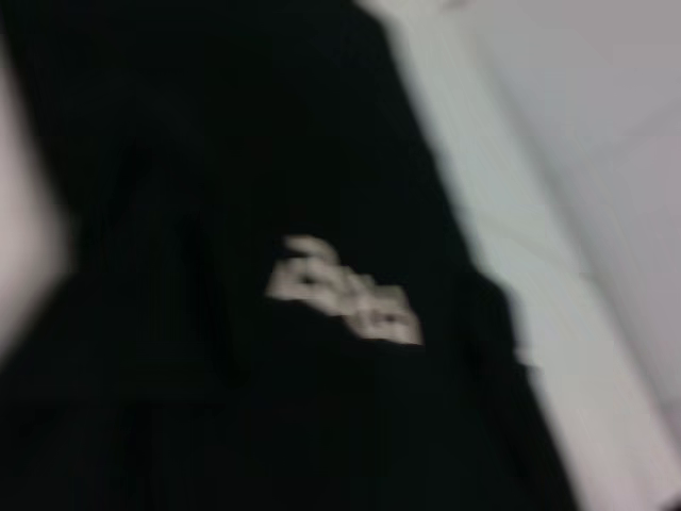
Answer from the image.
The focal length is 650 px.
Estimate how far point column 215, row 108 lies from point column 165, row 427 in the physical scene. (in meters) 0.226 meters
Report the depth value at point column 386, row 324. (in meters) 0.432 meters
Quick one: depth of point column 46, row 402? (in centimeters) 22.6 centimeters
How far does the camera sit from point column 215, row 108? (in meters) 0.415 meters
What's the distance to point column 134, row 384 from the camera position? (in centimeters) 25.7 centimeters
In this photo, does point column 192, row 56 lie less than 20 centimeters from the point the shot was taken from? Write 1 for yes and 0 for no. 0
